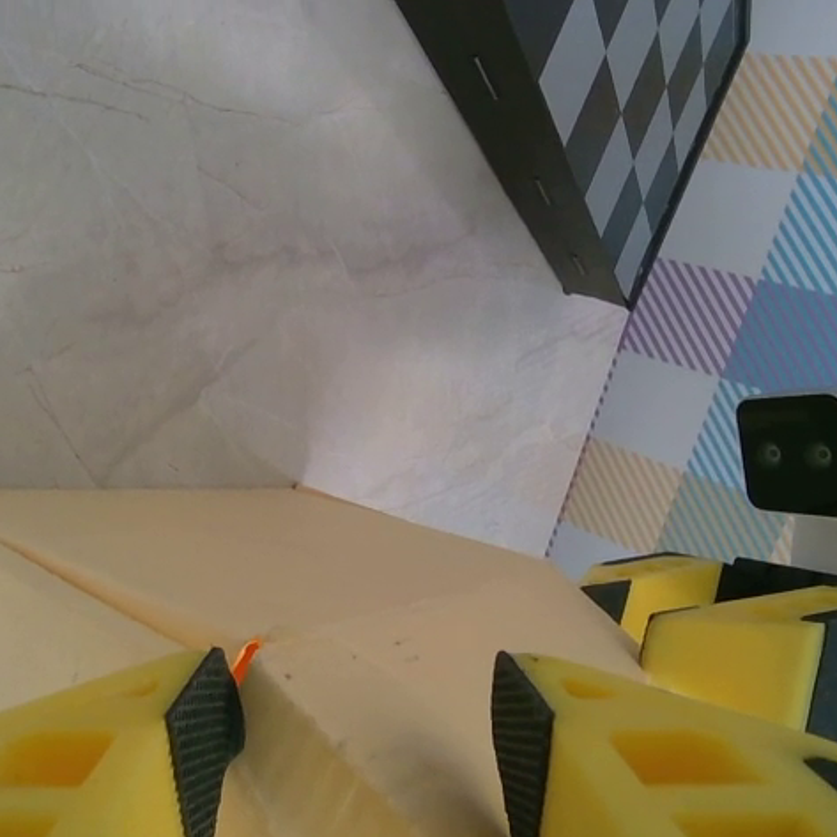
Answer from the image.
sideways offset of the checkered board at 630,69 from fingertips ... 12 centimetres to the right
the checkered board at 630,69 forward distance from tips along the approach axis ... 26 centimetres
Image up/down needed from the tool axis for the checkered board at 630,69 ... up
